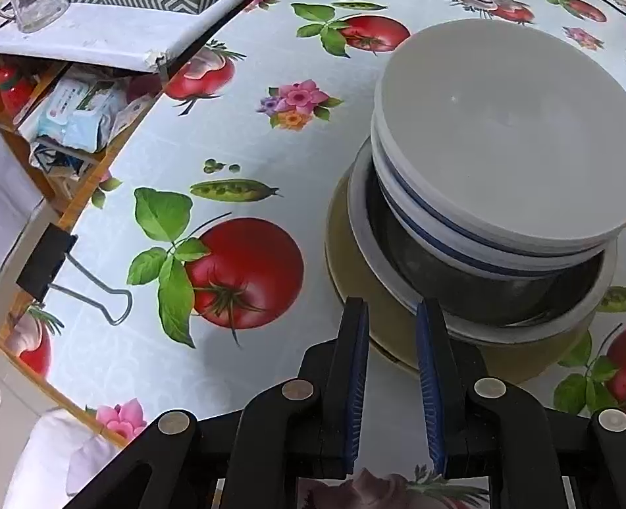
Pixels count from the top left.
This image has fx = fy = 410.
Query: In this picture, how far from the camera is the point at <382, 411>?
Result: about 179 mm
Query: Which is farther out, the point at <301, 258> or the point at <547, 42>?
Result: the point at <301, 258>
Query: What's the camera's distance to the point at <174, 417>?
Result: about 76 mm
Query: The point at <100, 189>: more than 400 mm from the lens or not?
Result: no
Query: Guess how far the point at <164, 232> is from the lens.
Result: about 232 mm
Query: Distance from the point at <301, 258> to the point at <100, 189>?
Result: about 150 mm
